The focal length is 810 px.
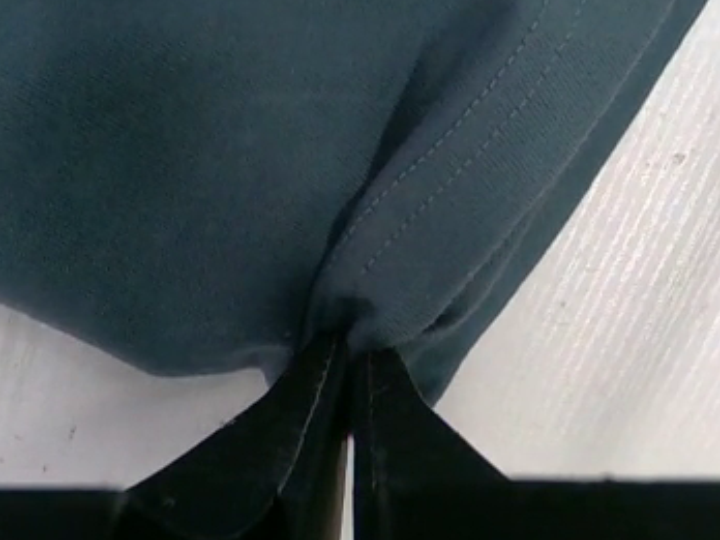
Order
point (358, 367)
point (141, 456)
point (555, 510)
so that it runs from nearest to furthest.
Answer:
1. point (555, 510)
2. point (358, 367)
3. point (141, 456)

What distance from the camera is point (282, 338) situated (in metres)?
0.15

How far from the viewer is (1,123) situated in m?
0.12

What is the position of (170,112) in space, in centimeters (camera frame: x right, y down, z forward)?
(-3.0, -2.5, 12.9)

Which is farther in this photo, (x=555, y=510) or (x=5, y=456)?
(x=5, y=456)

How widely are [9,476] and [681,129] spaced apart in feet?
0.47

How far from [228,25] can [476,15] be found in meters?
0.04

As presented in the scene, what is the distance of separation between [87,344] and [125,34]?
0.175 ft

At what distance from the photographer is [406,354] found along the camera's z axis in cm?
14.8

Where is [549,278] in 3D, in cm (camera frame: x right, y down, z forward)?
(3.8, 0.2, 16.0)

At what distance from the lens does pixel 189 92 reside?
0.13 meters

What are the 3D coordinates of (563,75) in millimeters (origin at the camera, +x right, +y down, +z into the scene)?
(34, -32, 133)

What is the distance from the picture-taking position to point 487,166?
0.14 metres

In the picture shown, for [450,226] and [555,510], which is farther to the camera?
[450,226]

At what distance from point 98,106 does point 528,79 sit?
0.07m

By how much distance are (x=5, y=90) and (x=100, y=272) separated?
3.2 cm

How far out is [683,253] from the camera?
0.17m

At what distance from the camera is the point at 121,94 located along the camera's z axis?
12.6 cm

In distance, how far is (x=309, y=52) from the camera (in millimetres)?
131

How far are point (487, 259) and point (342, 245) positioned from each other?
2.7 centimetres

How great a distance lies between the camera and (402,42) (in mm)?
133

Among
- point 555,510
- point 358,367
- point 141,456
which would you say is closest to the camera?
point 555,510

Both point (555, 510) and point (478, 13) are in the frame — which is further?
point (478, 13)
